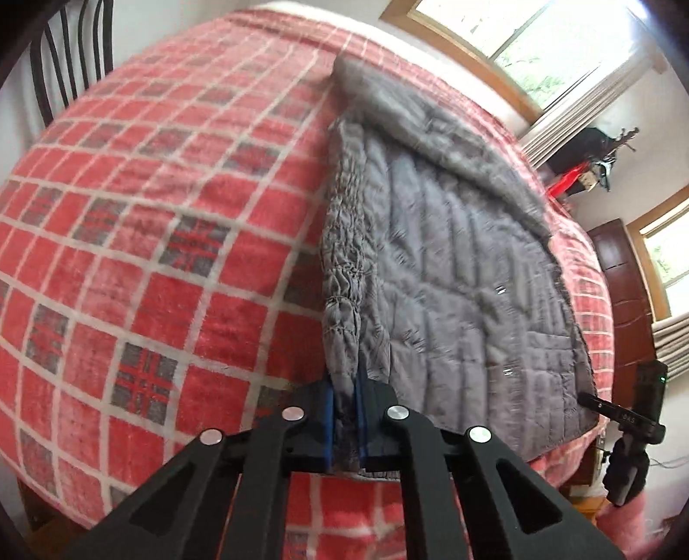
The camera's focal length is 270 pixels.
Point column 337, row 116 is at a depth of 11 inches.
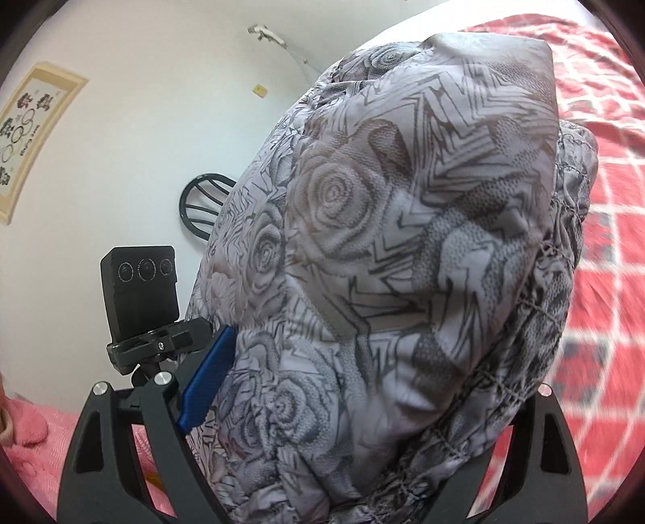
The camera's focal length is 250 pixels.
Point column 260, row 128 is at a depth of 53 inches.
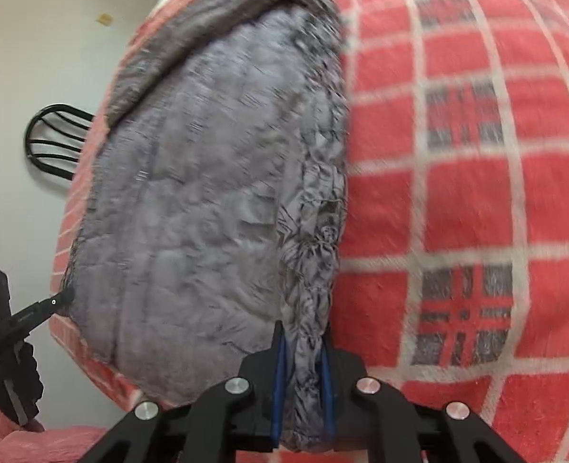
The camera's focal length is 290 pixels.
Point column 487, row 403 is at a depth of 3 inches.
